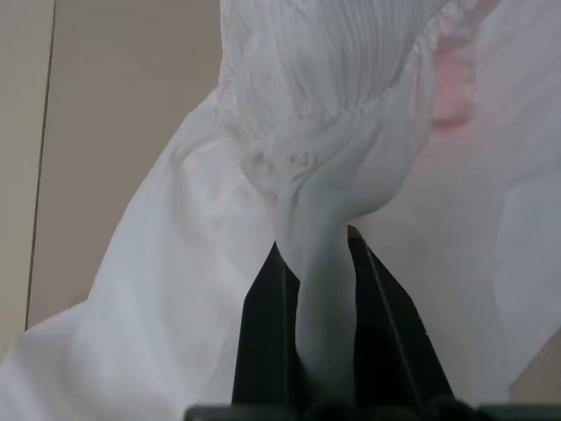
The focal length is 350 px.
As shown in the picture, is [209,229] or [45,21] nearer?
[209,229]

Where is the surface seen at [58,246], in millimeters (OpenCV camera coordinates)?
(-134, 22, 206)

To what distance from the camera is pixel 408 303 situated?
0.07 metres

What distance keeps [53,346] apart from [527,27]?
266mm

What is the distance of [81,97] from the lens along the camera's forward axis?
0.23 metres

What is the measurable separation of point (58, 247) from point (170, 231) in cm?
9.9

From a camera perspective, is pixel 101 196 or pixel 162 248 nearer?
pixel 162 248

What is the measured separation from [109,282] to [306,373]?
14.8cm

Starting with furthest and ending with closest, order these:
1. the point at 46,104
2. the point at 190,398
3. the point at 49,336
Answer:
the point at 46,104 > the point at 49,336 > the point at 190,398

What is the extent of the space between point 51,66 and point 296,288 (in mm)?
281

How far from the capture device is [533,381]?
4.56 inches

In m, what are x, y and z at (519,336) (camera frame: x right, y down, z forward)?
(0.084, 0.044, 0.119)

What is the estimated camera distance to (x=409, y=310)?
0.214 ft

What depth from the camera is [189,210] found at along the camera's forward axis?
0.16 meters

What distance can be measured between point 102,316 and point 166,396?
0.05 meters

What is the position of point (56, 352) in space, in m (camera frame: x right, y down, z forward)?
(-0.115, 0.074, 0.175)

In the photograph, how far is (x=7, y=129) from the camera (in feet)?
0.82

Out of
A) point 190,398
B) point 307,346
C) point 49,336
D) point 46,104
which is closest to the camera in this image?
point 307,346

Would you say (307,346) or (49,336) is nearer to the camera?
(307,346)

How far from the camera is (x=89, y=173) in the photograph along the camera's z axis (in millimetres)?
211

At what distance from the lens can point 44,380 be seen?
0.17m

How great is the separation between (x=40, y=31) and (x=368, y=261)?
1.058 feet

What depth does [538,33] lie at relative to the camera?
135 millimetres
